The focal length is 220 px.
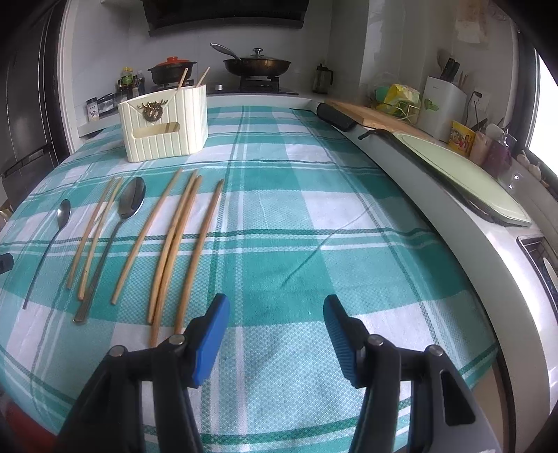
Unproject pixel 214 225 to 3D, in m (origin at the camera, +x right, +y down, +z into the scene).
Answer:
(-0.062, -0.015, 0.214)

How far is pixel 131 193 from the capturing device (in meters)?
0.223

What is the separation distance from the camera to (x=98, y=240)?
18.4cm

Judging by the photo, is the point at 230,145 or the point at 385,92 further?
the point at 385,92

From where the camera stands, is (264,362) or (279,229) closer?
(264,362)

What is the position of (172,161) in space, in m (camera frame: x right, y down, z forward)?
(-0.181, -0.139, 0.326)

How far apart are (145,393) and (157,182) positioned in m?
0.277

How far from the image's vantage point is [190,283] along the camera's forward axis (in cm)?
16.2

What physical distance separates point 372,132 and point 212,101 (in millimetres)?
594

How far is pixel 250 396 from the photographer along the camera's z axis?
0.104m

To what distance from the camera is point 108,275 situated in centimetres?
15.5

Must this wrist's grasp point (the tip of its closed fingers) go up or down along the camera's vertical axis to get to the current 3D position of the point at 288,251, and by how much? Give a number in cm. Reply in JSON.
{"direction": "up", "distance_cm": 2.7}

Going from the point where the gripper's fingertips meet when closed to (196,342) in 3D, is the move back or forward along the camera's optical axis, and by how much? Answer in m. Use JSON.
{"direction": "back", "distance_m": 0.055}

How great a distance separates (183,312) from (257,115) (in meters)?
0.638

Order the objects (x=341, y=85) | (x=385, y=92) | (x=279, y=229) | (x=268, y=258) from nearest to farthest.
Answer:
(x=268, y=258) < (x=279, y=229) < (x=385, y=92) < (x=341, y=85)

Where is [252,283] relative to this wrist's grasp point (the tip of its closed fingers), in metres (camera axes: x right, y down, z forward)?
(-0.020, -0.002, 0.039)

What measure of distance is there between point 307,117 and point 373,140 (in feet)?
1.187

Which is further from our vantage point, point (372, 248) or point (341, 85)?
point (341, 85)

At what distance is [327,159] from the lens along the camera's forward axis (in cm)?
36.2

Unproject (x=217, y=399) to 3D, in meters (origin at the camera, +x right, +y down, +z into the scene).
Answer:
(-0.035, 0.096, 0.100)

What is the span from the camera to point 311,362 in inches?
4.85

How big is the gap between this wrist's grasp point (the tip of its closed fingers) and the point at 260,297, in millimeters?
33

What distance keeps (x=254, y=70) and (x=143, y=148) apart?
71.5cm

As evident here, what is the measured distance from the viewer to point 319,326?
0.144 m

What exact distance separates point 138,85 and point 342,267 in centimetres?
143.1

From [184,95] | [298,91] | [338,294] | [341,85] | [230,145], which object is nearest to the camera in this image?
[338,294]

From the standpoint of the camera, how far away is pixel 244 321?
14.3 centimetres
